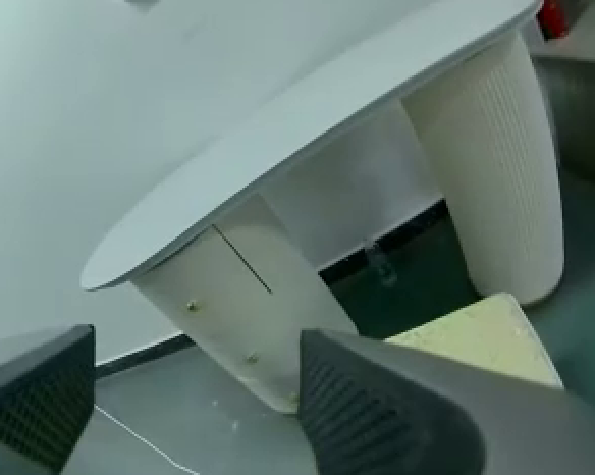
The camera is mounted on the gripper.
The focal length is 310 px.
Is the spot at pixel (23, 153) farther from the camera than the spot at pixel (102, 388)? no
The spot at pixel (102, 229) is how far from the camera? around 1087 mm
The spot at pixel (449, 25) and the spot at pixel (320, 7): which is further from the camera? the spot at pixel (320, 7)
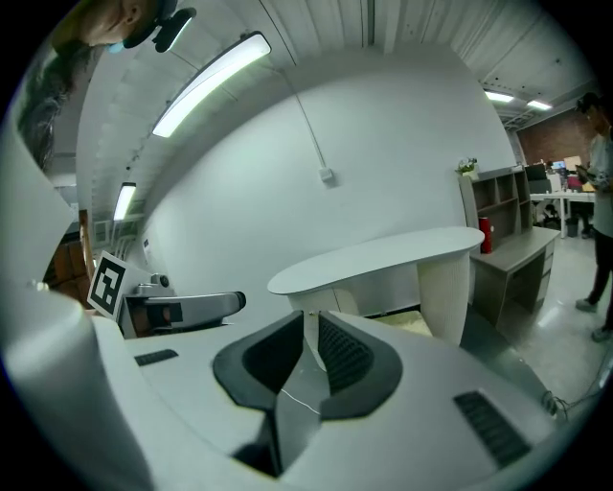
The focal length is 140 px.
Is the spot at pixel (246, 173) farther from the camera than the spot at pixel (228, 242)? no
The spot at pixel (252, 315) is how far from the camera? around 1554 mm
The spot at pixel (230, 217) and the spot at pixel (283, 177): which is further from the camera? the spot at pixel (230, 217)
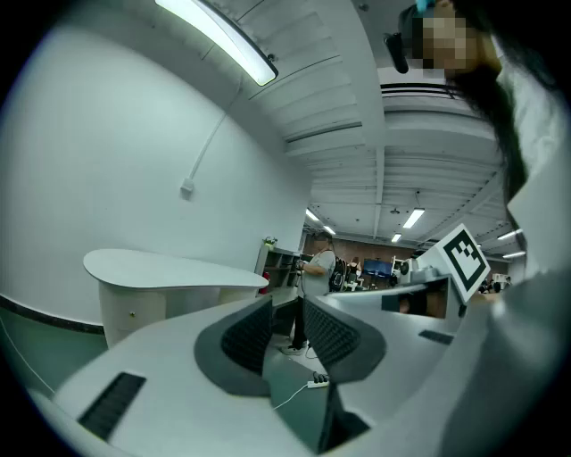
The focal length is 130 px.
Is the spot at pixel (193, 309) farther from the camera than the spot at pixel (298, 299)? no
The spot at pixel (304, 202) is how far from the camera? around 2350 mm
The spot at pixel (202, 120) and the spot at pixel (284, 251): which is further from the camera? the spot at pixel (284, 251)
